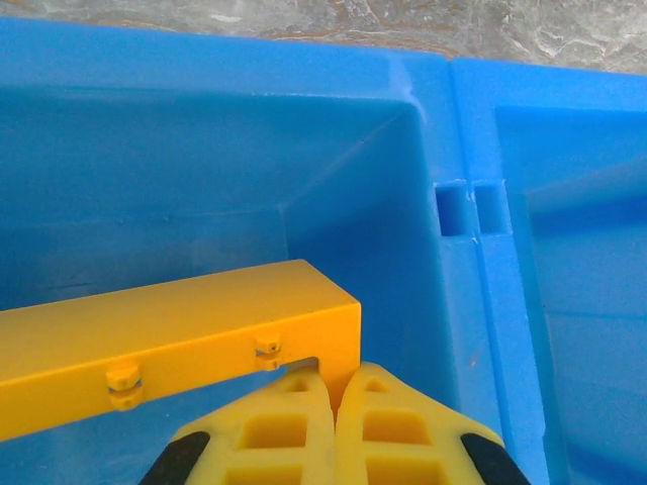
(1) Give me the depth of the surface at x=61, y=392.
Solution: 2.6 in
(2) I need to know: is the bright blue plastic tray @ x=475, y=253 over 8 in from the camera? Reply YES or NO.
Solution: NO
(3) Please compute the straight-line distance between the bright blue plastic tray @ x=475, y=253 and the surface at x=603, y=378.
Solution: 7.0 in
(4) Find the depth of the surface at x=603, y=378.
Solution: 8.1 in
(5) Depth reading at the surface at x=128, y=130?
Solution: 3.3 in
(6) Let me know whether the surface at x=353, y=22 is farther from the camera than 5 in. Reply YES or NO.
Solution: YES
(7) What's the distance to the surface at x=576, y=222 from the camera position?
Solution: 8.4 in
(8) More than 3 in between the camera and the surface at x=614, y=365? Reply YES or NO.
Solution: YES
